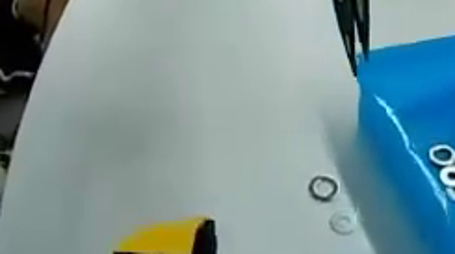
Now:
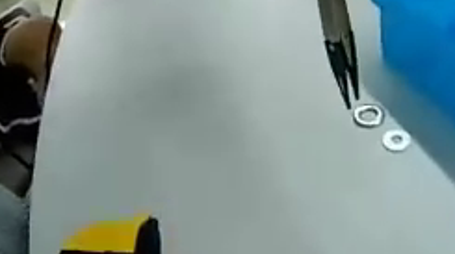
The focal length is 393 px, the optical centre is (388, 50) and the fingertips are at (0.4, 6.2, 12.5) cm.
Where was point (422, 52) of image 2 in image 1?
[391, 140]
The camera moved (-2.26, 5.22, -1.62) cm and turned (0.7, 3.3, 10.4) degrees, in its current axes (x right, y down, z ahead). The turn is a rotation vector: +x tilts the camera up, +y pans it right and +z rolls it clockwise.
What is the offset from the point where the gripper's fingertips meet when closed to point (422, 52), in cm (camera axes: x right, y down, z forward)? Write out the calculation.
In image 1: (391, 140)
Lens distortion: small
With the camera's turn undone = (391, 140) rotated by (-0.7, -3.3, -10.4) degrees = (385, 145)
Shift in y = 145 - 52 = 93 px
Pixels from centre = 145 - 50 = 95 px
Depth = (focal length * move down - pixels from centre * move ahead) / shift = (393 * 5.22 - 95 * (-1.62)) / 93 = (2051.46 - (-153.9)) / 93 = 2205.36 / 93 = 23.7 cm
Right of the camera = (x - centre x) * depth / focal length = (422 - 388) * 23.7 / 393 = 2.1 cm
Down from the camera = (y - centre y) * depth / focal length = (52 - 50) * 23.7 / 393 = 0.1 cm
Offset = (right, down, depth) - fingertips = (2.1, 0.1, 23.7) - (0.4, 6.2, 12.5) = (1.7, -6.1, 11.2) cm
Between the fingers? no
